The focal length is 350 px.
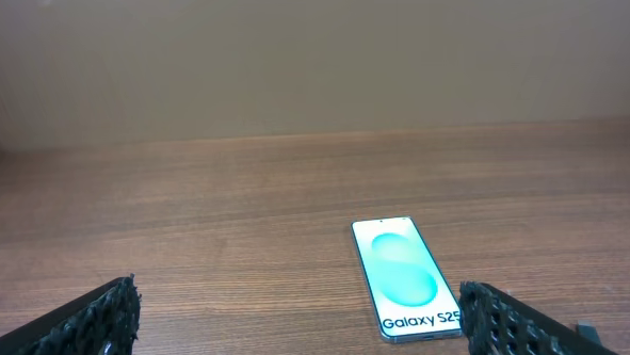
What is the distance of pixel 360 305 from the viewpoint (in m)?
0.301

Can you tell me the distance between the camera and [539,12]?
54.2 centimetres

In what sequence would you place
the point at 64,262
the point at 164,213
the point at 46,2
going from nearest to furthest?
the point at 64,262 < the point at 164,213 < the point at 46,2

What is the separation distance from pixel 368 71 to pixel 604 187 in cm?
36.4

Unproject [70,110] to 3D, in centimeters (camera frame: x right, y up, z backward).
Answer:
(-42.7, 11.7, -58.8)

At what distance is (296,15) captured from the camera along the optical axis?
0.529m

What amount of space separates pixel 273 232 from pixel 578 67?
588mm

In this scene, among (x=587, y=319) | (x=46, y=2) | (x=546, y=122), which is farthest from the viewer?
(x=546, y=122)

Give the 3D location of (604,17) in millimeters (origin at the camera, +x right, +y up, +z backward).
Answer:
(458, 253, -551)

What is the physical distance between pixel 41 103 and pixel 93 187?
0.730 feet

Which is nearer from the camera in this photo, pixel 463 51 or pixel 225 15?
pixel 225 15

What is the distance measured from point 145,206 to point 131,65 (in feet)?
0.844

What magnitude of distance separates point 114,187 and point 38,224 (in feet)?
0.329

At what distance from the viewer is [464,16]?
54.0 centimetres

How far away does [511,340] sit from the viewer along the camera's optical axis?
0.078 metres

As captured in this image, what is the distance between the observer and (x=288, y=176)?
1.639 feet

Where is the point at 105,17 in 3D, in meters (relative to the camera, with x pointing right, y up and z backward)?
(-0.322, 0.245, -0.516)

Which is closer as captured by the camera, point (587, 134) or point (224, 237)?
point (224, 237)

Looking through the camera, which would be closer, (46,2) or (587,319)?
(587,319)

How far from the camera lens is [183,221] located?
416 millimetres

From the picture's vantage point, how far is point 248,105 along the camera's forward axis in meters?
0.598

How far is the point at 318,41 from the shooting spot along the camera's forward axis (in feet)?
1.802

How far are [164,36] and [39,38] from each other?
0.196 meters
